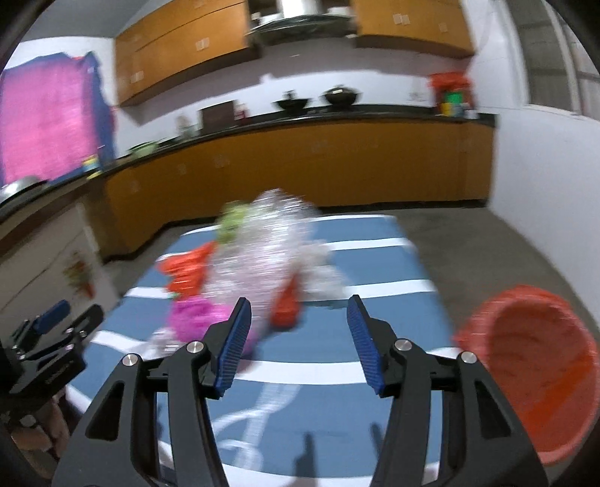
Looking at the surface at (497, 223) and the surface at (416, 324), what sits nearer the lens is the surface at (416, 324).
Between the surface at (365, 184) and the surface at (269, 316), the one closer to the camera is the surface at (269, 316).
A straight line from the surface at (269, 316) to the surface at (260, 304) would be 0.8 inches long.
